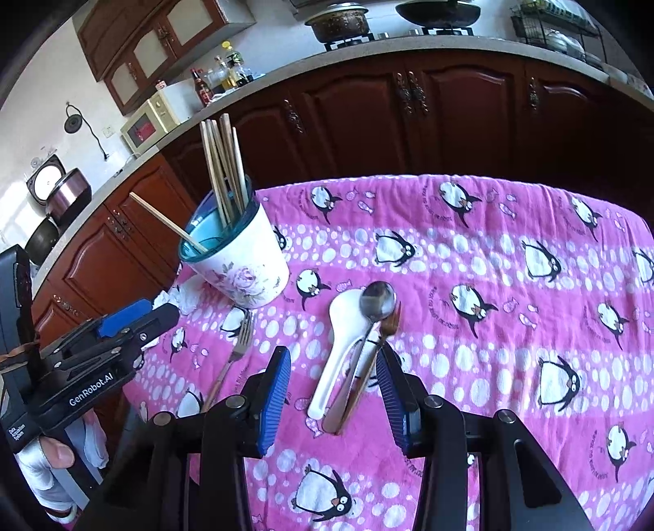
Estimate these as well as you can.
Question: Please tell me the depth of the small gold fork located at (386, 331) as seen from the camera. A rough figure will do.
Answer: About 25 centimeters.

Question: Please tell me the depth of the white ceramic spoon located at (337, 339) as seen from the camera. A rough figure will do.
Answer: About 25 centimeters.

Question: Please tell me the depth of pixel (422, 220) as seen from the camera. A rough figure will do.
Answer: About 30 centimeters.

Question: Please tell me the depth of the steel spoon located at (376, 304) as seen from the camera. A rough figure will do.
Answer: About 25 centimeters.

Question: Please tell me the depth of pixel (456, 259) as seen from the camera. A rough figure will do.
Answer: About 27 centimeters.

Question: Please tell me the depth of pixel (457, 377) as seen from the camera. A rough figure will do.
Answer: About 19 centimeters.

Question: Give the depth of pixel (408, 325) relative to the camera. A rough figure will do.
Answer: Roughly 24 centimeters from the viewpoint.

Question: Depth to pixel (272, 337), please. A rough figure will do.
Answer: Roughly 29 centimeters.

